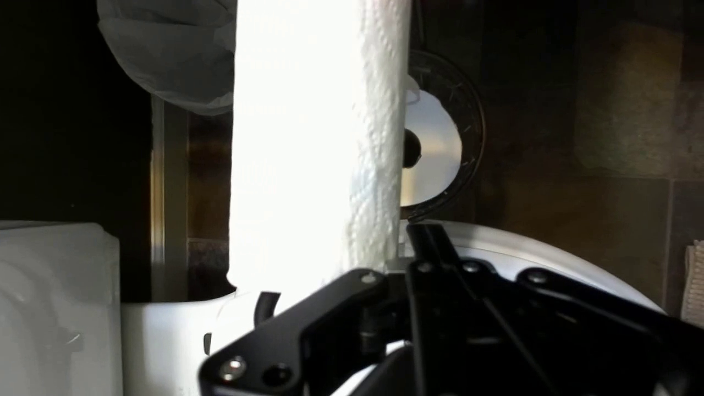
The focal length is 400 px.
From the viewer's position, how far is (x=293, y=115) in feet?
0.513

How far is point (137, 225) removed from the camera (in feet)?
2.315

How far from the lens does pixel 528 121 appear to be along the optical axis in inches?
27.02

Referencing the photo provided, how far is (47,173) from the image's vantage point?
1.742 ft

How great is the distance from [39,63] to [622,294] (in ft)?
2.295

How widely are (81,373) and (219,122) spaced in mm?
510

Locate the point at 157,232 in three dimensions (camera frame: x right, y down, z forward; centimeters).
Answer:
(-36.5, 5.9, 74.6)

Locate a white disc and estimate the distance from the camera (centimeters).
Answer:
[438, 148], 44.4 centimeters

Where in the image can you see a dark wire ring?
(482, 121)

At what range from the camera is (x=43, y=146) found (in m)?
0.524

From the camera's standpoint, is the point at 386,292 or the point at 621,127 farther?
the point at 621,127

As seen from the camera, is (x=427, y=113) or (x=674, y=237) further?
(x=674, y=237)

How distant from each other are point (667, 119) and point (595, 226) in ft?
0.658

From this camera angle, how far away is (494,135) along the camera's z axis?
27.50 inches

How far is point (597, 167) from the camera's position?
665 mm

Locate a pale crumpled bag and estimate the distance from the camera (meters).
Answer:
(170,61), 0.574 meters

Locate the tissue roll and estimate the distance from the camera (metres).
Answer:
(308, 143), 0.156 metres

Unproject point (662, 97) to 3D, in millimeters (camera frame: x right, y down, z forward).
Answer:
(491, -165, 646)

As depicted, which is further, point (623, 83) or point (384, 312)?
point (623, 83)

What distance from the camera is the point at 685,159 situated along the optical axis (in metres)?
0.641

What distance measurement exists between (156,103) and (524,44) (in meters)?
0.657
